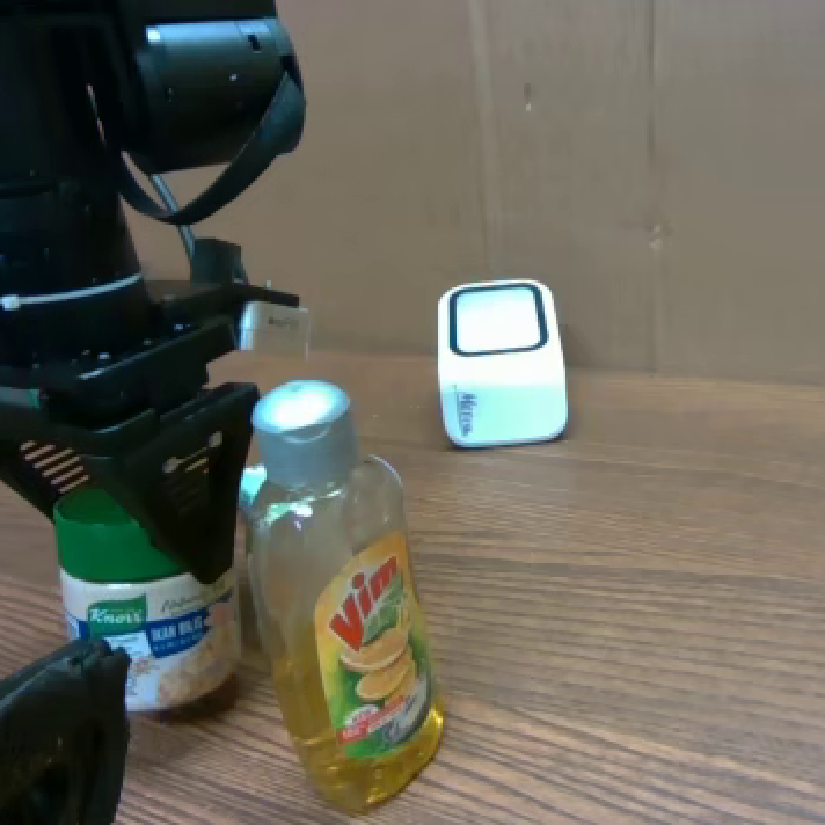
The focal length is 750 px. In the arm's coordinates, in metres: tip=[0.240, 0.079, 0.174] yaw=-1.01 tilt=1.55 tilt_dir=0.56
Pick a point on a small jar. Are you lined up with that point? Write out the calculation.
Small jar: at (137, 603)
Where the gripper would land if lowered straight down: below the image
Error right in the image: about -0.159 m
Error up in the image: about 0.157 m
Image right, in the arm's axes = (cos(yaw), sin(yaw)) = (cos(-1.01), sin(-1.01)) = (0.532, -0.847)
Image up, in the arm's axes = (-sin(yaw), cos(yaw)) = (0.847, 0.532)
Move = error right * image right + error up * image up = -0.159 * (0.532, -0.847) + 0.157 * (0.847, 0.532) = (0.048, 0.218) m
Goal = tip + move = (0.240, 0.079) + (0.048, 0.218) = (0.288, 0.297) m
Length of the move = sqrt(0.048^2 + 0.218^2) = 0.223 m
Lined up (within 0.02 m)? 0.223 >= 0.02, so no
